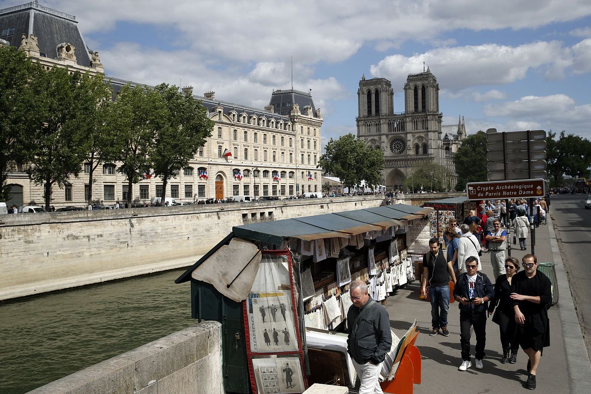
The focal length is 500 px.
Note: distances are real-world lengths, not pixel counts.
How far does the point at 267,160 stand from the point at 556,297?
62.9m

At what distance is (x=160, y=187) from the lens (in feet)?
181

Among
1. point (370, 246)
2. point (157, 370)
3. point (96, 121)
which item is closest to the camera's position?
point (157, 370)

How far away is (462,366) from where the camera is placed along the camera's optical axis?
7.30 metres

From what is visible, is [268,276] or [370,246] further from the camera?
[370,246]

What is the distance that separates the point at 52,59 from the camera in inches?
1622

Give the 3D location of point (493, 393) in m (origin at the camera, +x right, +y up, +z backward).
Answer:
(2.57, -2.55, -6.52)

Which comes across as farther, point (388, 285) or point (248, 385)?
point (388, 285)

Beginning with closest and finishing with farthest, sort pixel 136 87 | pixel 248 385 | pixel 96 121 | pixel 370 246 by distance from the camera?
pixel 248 385 < pixel 370 246 < pixel 96 121 < pixel 136 87

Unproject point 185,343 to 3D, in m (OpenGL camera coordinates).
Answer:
(-1.20, -1.60, -5.49)

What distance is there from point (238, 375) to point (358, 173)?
74.1 m

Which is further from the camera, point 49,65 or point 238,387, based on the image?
point 49,65

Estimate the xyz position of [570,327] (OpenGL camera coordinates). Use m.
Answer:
(5.13, -2.44, -9.37)

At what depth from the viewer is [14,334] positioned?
54.5 feet

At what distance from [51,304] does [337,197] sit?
149 feet

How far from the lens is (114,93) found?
4694 cm

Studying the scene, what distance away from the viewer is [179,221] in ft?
106

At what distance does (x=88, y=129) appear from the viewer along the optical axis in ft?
97.2

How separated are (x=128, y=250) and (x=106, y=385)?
81.9ft

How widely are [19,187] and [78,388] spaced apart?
41389 millimetres

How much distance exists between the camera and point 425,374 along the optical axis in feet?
23.5

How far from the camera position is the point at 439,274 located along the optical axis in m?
9.11

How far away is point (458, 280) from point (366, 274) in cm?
333
